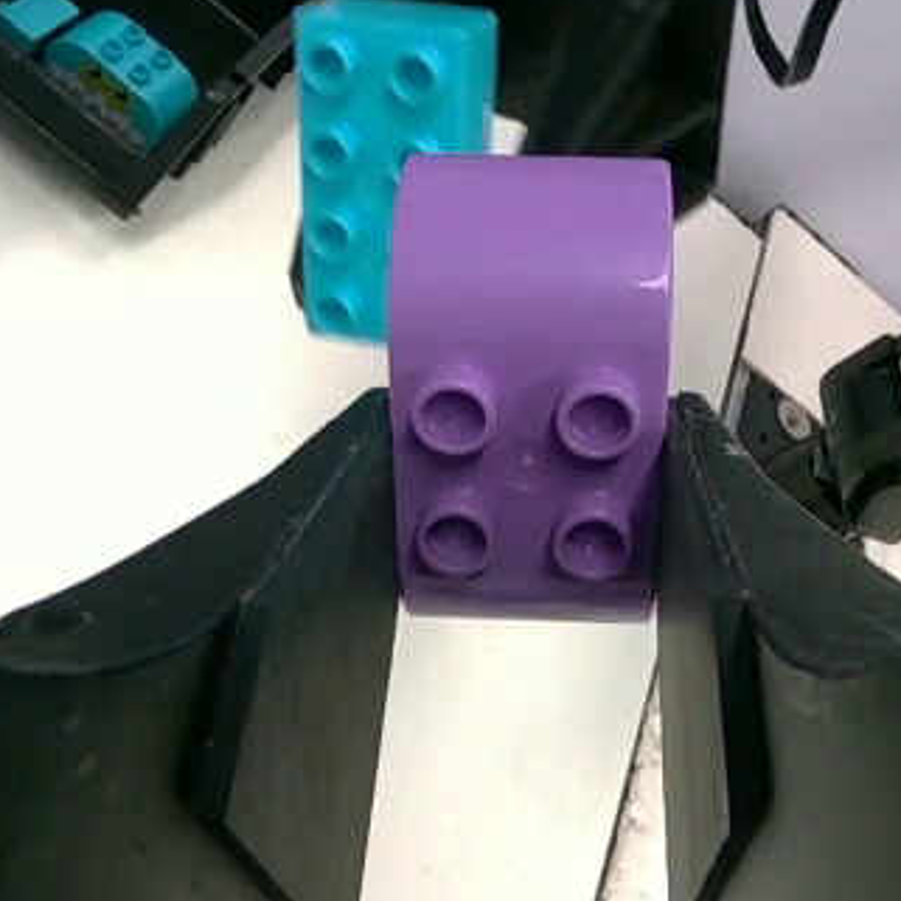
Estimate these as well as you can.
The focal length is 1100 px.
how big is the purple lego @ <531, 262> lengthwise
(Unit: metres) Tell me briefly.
I make the purple lego @ <531, 262> about 0.053m.

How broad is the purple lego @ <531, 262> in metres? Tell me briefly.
Close to 0.031m.

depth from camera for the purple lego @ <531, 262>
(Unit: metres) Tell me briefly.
Maybe 0.120m.

